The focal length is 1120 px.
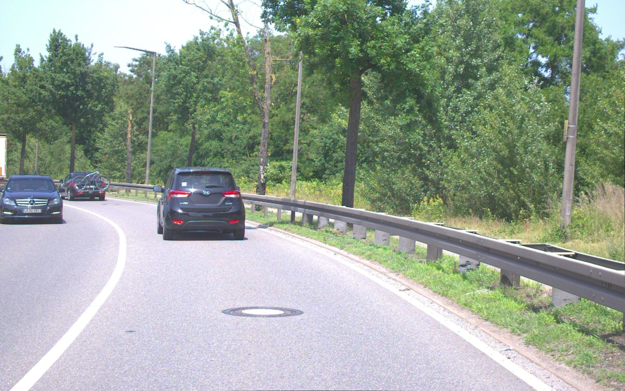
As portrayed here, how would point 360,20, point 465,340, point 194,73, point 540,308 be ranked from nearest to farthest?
1. point 465,340
2. point 540,308
3. point 360,20
4. point 194,73

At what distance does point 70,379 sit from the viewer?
8076 mm

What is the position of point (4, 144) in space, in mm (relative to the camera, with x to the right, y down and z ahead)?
(-21200, -3199, 77160)

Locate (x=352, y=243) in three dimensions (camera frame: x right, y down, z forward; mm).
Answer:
(787, 955, 20811)

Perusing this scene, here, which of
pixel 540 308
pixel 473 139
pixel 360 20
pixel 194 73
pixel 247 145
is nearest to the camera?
pixel 540 308

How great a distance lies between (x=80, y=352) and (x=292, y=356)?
5.84 ft

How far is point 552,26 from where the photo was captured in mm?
51930

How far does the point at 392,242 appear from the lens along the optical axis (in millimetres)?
20637

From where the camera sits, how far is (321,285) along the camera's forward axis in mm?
14549

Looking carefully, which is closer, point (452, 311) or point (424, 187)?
point (452, 311)

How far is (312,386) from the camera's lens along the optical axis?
307 inches

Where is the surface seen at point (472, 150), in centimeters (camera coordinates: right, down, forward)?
(499, -125, 3430)

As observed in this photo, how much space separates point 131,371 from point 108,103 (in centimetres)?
6578

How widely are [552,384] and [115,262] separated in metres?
11.1

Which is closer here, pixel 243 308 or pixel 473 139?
pixel 243 308

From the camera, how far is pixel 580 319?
10.3 m

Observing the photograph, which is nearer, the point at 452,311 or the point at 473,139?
the point at 452,311

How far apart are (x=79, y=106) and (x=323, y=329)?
207 feet

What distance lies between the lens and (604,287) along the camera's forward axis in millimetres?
9089

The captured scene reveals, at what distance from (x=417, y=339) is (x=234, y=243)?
1261 centimetres

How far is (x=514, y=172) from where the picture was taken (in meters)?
31.7

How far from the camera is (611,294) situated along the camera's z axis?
8770 mm

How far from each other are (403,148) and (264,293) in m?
24.5
